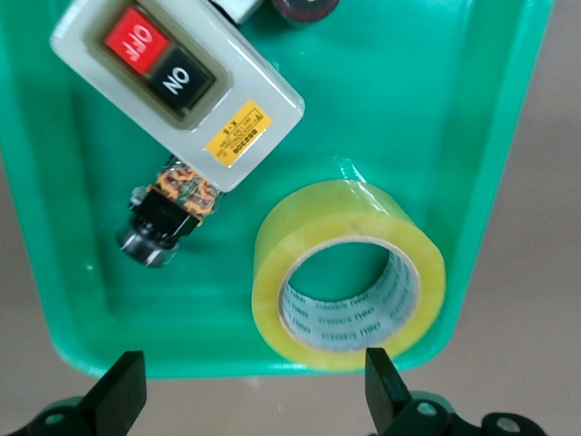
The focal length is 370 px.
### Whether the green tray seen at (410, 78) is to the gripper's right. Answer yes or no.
yes

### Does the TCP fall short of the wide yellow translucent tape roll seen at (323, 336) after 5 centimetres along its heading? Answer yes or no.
yes

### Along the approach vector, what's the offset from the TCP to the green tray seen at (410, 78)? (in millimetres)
The green tray seen at (410, 78) lies ahead of the gripper tips, along the gripper axis, by 54 millimetres.

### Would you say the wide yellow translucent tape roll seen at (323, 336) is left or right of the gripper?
Measured against the claw, the wide yellow translucent tape roll seen at (323, 336) lies right.

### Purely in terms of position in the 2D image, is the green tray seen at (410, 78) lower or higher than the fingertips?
The green tray seen at (410, 78) is higher in the 2D image.

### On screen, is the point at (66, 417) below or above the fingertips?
The point at (66, 417) appears below the fingertips in the photo.

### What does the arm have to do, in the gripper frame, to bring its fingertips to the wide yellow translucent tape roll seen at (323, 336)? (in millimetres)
The fingertips will meet the wide yellow translucent tape roll seen at (323, 336) after a gripper-frame move of 38 millimetres right, 22 millimetres down and 74 millimetres forward.

